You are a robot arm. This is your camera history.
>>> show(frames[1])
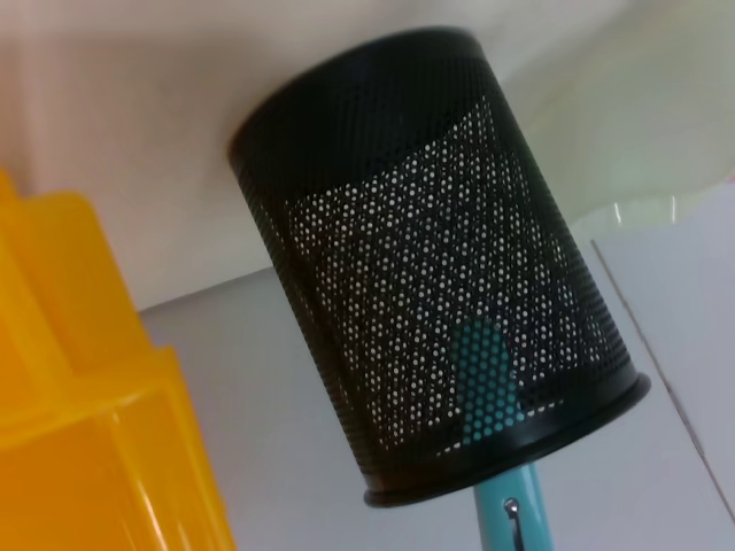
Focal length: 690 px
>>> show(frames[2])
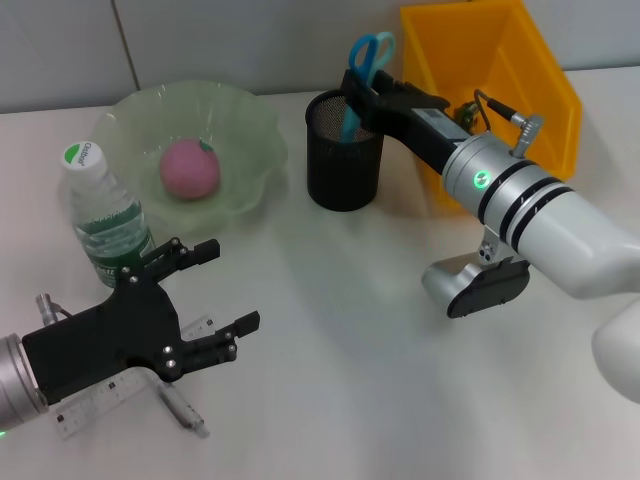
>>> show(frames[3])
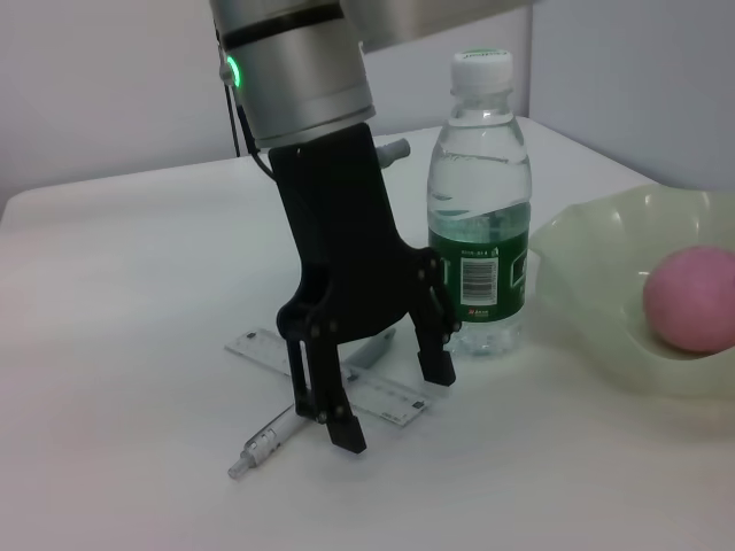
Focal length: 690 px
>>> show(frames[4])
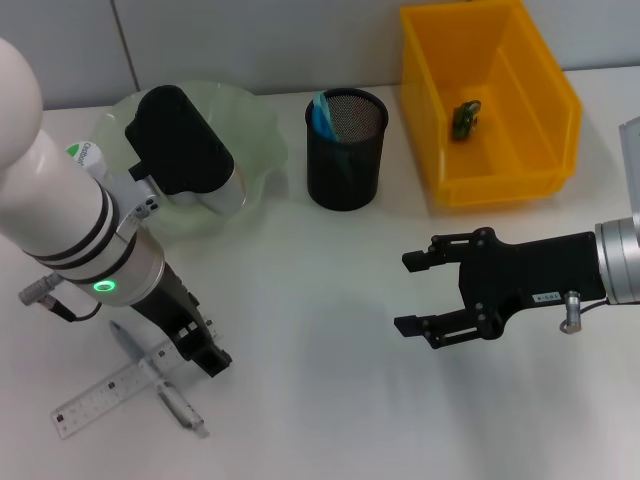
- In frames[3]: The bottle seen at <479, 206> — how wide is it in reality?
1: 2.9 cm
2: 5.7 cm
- 2
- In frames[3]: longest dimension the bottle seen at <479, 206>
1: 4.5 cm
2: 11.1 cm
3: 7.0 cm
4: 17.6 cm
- 4
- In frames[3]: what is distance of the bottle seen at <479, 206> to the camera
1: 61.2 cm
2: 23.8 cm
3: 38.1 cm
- 3
